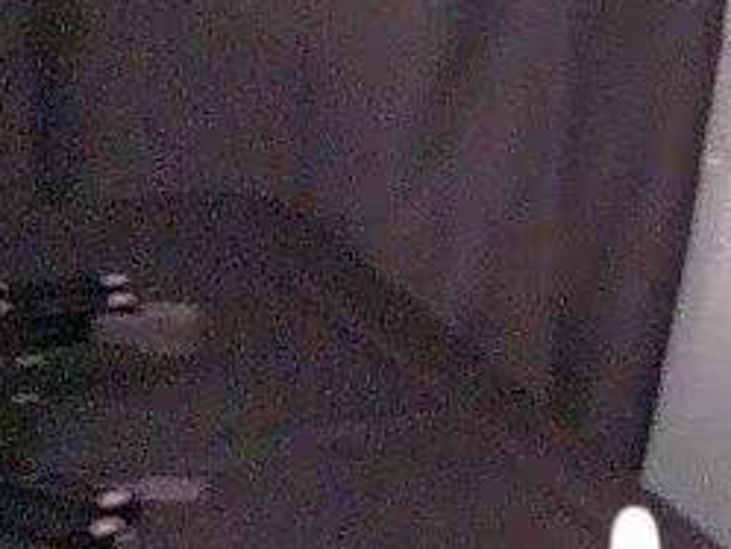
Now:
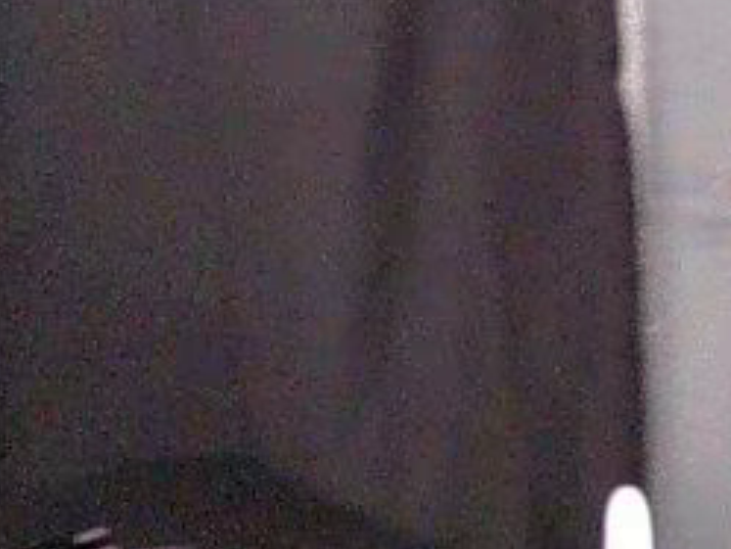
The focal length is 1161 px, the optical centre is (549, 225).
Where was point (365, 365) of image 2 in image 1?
[426, 141]
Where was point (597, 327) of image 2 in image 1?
[655, 150]
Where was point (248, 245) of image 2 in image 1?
[333, 4]
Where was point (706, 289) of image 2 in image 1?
out of view
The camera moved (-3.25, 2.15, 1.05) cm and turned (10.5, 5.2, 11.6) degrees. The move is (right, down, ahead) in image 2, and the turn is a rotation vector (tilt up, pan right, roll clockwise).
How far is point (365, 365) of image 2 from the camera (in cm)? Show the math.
Match in image 1: (426, 141)
Lens distortion: small
Without the rotation = (426, 141) rotated by (-10.5, -5.2, -11.6) degrees = (325, 391)
Shift in x = 325 - 365 = -40 px
Pixels from centre = 325 - 549 = -224 px
Depth = (focal length × move right - pixels from centre × move ahead) / shift = (1161 × (-3.25) - (-224) × 1.05) / (-40) = (-3773.25 - (-235.2)) / (-40) = -3538.05 / (-40) = 88.5 cm
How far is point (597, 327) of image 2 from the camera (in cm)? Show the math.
Match in image 1: (655, 150)
Lens distortion: small
Without the rotation = (655, 150) rotated by (-10.5, -5.2, -11.6) degrees = (554, 353)
Shift in x = 554 - 597 = -43 px
Pixels from centre = 554 - 549 = 5 px
Depth = (focal length × move right - pixels from centre × move ahead) / shift = (1161 × (-3.25) - 5 × 1.05) / (-43) = (-3773.25 - 5.25) / (-43) = -3778.5 / (-43) = 87.9 cm
